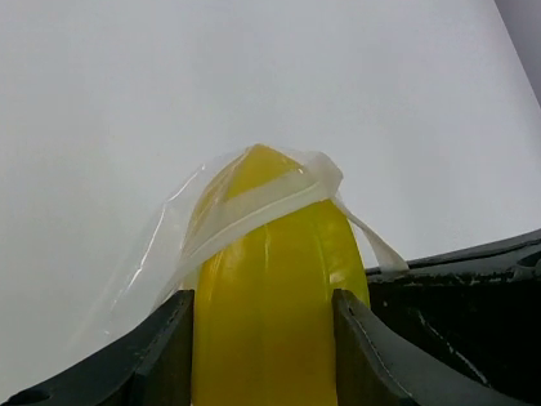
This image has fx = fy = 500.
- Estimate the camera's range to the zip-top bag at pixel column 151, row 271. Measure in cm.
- Around 32 centimetres.
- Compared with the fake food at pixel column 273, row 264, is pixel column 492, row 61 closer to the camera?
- Nope.
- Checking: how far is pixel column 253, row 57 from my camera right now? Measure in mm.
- It's roughly 453 millimetres from the lens.
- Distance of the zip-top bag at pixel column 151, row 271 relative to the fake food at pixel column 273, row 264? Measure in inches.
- Around 8 inches, point to point.
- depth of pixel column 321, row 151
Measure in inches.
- 17 inches.
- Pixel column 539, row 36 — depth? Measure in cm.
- 73 centimetres.
